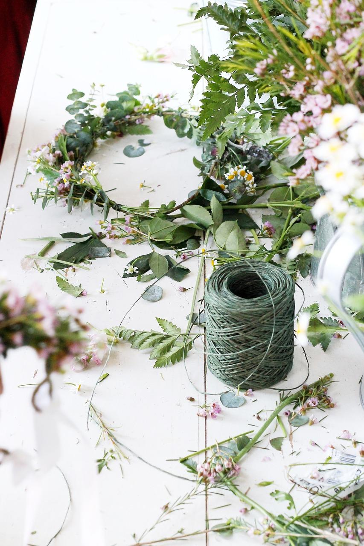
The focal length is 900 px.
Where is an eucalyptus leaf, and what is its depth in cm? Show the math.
Location: (83, 251)
Edge pixels: (53, 264), (109, 247)
Apparent size = sqrt((109 - 53)**2 + (264 - 247)**2) = 59 px
True size ~ 6.5 cm
Depth = focal length * true size / apparent size = 900 * 6.5 / 59 = 99.2 cm
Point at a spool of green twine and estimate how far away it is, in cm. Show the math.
Location: (250, 323)
Edge pixels: (249, 259), (251, 388)
Apparent size = sqrt((251 - 249)**2 + (388 - 259)**2) = 129 px
True size ~ 11.9 cm
Depth = focal length * true size / apparent size = 900 * 11.9 / 129 = 83.0 cm
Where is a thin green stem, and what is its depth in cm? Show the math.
Location: (196, 283)
Edge pixels: (187, 332), (208, 227)
Apparent size = sqrt((208 - 187)**2 + (332 - 227)**2) = 107 px
True size ~ 11.3 cm
Depth = focal length * true size / apparent size = 900 * 11.3 / 107 = 95.0 cm
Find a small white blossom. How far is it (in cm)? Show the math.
Location: (339, 177)
Edge pixels: (315, 176), (362, 178)
Apparent size = sqrt((362 - 315)**2 + (178 - 176)**2) = 47 px
True size ~ 3.3 cm
Depth = focal length * true size / apparent size = 900 * 3.3 / 47 = 63.2 cm
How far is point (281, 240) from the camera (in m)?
0.971
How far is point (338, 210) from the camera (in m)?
0.638
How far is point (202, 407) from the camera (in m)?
0.840
